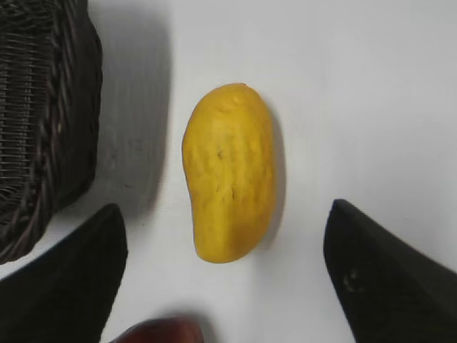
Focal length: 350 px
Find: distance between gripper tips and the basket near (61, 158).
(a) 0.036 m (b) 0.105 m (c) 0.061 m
(b) 0.105 m
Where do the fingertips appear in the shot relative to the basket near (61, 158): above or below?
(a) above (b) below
(b) below
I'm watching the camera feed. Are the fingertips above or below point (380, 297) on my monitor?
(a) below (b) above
(b) above
